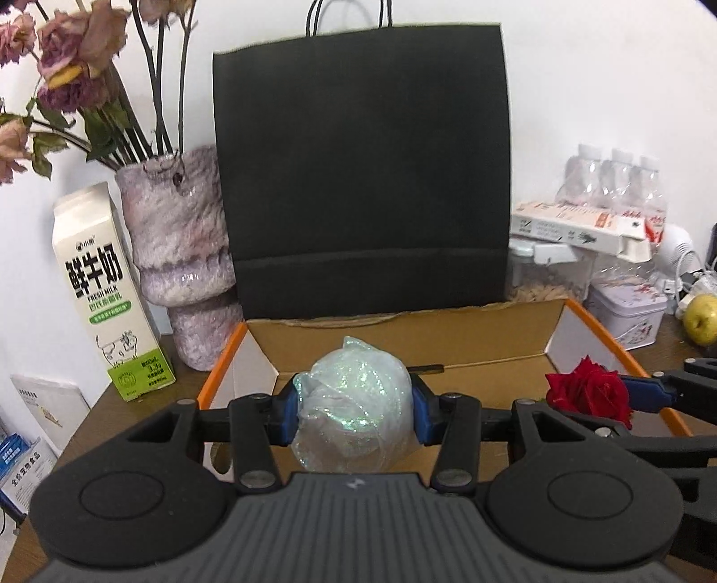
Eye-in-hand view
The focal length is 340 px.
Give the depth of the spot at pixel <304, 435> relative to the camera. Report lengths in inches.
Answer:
4.6
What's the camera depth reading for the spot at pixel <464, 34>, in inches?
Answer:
7.5
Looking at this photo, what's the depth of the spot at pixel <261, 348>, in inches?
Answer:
12.4
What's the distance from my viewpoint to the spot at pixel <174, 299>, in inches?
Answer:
11.4
